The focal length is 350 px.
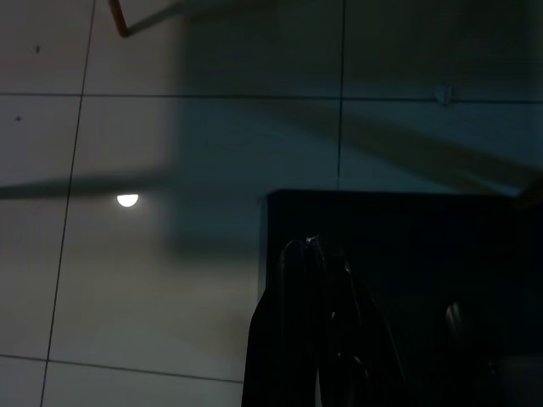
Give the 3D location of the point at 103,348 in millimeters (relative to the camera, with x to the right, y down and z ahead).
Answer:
(-356, 296, 706)

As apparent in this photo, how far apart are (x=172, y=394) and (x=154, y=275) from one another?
0.766ft

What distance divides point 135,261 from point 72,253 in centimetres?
14.5

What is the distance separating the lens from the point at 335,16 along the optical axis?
0.77 m

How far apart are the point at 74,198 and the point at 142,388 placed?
1.392 ft

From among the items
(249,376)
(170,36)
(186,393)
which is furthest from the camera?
(170,36)

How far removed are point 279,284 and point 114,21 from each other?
0.92m

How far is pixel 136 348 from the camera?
69.8cm

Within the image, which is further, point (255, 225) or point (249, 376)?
point (255, 225)

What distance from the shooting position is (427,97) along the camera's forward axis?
71.9 centimetres

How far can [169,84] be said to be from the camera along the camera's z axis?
78.0cm

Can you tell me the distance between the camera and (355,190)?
69.7cm

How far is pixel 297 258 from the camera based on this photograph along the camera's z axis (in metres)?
0.09

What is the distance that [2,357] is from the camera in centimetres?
72.5

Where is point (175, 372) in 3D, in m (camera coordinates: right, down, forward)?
(-0.201, 0.334, 0.682)

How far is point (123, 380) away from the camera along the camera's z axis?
693 mm

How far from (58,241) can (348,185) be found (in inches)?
24.79

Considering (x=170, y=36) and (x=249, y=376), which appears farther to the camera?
(x=170, y=36)

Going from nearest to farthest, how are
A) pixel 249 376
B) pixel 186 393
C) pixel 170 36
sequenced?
pixel 249 376
pixel 186 393
pixel 170 36

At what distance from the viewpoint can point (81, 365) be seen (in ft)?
2.32

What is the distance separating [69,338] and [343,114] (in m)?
0.74

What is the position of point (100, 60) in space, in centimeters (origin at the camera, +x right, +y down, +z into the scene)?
(-40.6, -33.0, 79.3)
